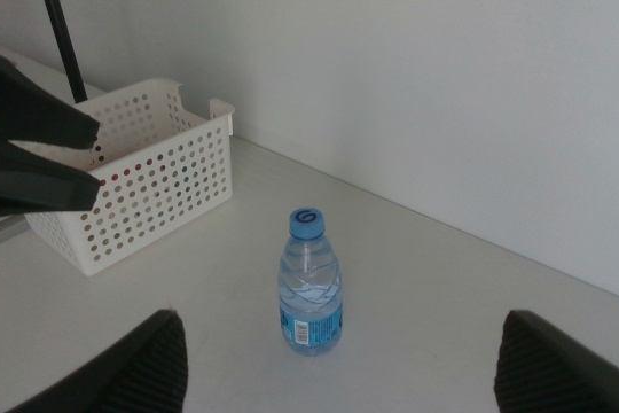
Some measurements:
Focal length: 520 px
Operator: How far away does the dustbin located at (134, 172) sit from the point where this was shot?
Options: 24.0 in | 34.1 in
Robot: 24.0 in
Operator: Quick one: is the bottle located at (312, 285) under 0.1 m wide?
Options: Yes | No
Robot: Yes
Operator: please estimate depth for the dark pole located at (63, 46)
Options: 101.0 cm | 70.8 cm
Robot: 70.8 cm
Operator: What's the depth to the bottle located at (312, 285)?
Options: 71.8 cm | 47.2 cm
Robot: 47.2 cm
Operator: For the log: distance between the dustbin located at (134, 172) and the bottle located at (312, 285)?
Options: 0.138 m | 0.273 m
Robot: 0.273 m
